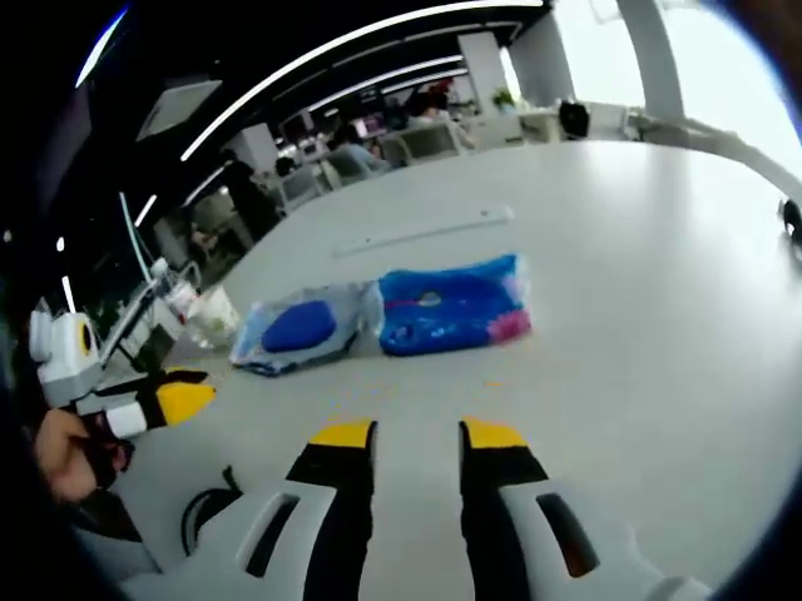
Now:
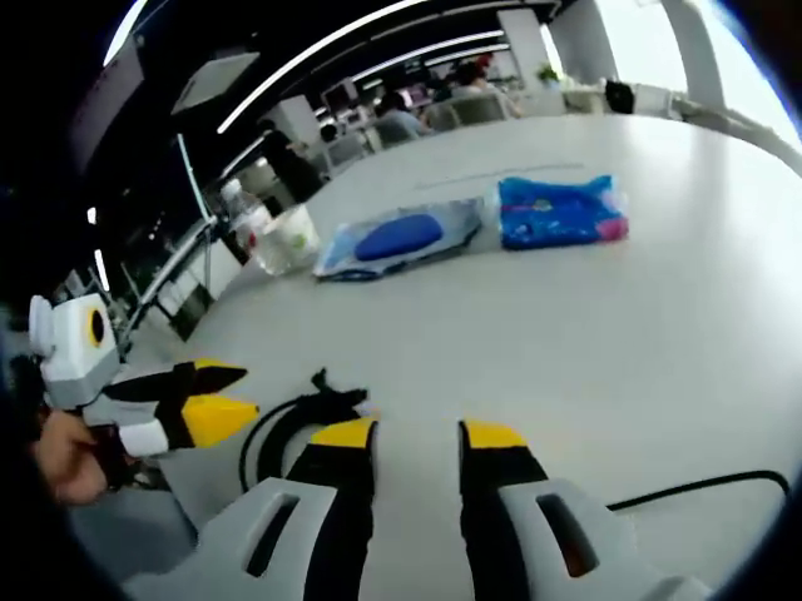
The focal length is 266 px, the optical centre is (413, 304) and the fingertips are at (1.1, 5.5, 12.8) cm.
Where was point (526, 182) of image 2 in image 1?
[412, 273]
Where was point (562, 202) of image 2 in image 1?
[453, 293]
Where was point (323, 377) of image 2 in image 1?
[230, 473]
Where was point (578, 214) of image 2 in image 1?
[470, 309]
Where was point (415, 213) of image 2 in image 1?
[316, 298]
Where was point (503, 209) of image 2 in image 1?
[385, 306]
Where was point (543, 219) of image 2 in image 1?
[428, 318]
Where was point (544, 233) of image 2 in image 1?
[425, 338]
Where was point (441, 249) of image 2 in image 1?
[325, 353]
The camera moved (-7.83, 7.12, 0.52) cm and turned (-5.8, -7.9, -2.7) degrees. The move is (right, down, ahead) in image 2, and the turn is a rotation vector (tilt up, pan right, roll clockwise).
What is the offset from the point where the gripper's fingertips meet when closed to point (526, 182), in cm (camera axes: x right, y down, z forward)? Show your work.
Match in image 1: (412, 273)
Lens distortion: too large to triangulate
Depth by eye ≈ 22.6 cm
Right of the camera ≈ 11.2 cm
Down from the camera ≈ -12.2 cm
Offset = (right, down, depth) - fingertips = (11.2, -12.2, 22.6) - (1.1, 5.5, 12.8) = (10.1, -17.7, 9.8) cm
Between the fingers? no
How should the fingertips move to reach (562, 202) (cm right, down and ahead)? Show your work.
Match in image 1: (453, 293)
Lens distortion: too large to triangulate
Depth by eye ≈ 22.1 cm
Right of the camera ≈ 14.8 cm
Down from the camera ≈ -10.3 cm
Offset = (right, down, depth) - fingertips = (14.8, -10.3, 22.1) - (1.1, 5.5, 12.8) = (13.7, -15.8, 9.3) cm
Between the fingers? no
